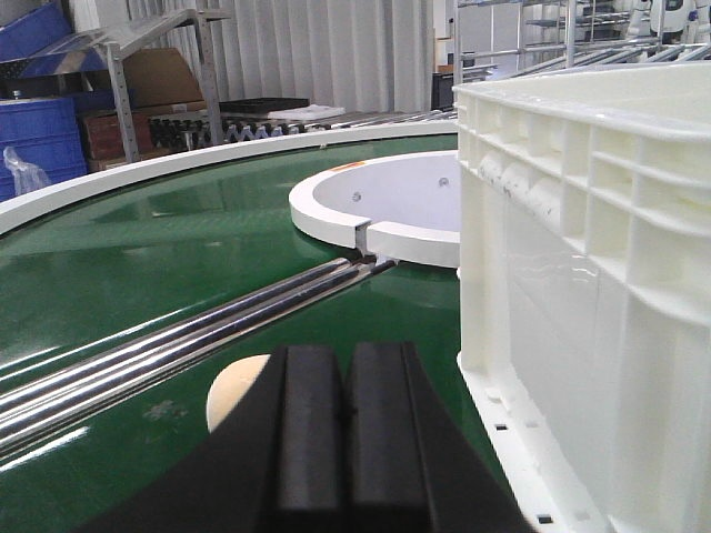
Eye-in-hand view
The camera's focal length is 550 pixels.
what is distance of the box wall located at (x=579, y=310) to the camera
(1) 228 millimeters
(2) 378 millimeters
1
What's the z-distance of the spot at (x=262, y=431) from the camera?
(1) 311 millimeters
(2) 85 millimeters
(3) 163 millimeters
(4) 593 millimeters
2
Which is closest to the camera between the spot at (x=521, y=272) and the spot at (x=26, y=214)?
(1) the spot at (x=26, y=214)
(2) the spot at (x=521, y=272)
2
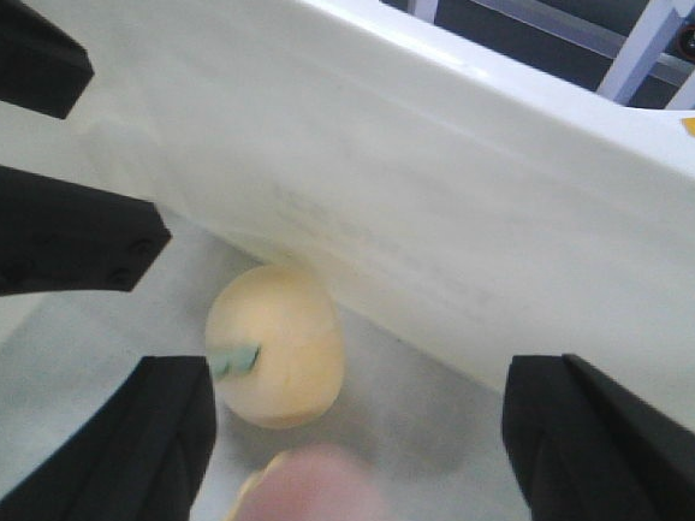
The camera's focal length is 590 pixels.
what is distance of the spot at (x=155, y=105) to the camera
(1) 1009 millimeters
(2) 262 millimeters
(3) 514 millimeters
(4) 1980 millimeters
2
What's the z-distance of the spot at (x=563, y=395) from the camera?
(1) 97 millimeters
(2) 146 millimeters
1
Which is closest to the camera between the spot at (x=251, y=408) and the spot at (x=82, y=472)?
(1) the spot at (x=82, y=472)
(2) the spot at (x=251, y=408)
1
